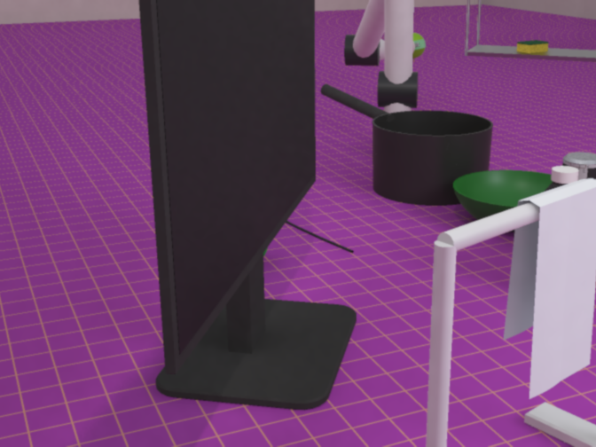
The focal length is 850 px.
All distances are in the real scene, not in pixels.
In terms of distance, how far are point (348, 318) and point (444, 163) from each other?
1.544ft

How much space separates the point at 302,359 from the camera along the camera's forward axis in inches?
33.84

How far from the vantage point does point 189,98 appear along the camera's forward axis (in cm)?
61.8

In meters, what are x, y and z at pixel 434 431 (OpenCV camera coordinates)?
(0.083, 0.127, 0.520)

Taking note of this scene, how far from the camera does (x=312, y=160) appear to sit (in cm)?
107.0

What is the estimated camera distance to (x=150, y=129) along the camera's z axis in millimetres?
569

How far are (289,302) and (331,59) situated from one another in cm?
200.9

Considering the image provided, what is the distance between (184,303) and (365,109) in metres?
0.940

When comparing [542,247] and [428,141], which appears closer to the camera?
[542,247]

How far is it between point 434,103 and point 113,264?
4.042ft

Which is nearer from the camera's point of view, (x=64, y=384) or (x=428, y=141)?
(x=64, y=384)

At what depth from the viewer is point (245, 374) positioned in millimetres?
833

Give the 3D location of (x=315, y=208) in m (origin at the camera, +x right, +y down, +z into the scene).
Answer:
(0.027, -0.023, 1.354)

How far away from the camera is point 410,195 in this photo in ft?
4.481

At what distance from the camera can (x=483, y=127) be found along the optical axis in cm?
144.3

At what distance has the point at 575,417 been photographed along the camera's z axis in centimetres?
74.5

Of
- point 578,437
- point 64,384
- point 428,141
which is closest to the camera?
point 578,437
